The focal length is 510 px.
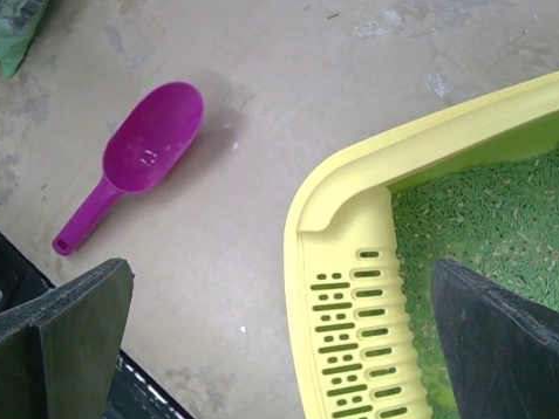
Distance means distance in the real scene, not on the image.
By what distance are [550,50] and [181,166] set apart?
0.325 metres

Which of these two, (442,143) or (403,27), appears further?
(403,27)

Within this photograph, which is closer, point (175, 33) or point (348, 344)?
point (348, 344)

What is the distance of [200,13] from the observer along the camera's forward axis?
19.54 inches

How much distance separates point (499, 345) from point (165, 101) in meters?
0.390

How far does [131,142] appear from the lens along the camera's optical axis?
18.70 inches

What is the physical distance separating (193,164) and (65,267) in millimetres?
189

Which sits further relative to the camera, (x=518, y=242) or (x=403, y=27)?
(x=403, y=27)

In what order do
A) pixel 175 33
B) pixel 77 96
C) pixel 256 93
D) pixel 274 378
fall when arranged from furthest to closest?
pixel 77 96 > pixel 175 33 > pixel 256 93 > pixel 274 378

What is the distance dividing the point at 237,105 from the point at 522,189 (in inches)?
9.93

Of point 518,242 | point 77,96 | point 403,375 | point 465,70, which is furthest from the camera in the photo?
point 77,96

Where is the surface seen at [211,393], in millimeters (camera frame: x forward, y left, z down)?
(456, 61, 166)

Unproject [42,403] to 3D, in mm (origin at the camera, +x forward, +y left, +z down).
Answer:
(95, 44, 36)

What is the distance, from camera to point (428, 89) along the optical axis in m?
0.399

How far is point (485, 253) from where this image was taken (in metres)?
0.367

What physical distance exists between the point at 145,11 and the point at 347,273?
1.206 feet

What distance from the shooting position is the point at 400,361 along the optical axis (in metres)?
0.307

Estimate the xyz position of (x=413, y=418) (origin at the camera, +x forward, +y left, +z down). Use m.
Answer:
(0.299, -0.079, 0.124)

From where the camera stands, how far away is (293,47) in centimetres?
45.1

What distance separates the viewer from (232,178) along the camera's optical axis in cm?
46.5

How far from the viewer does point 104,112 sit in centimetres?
53.6

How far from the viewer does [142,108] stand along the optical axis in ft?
1.460

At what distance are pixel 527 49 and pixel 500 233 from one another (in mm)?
137
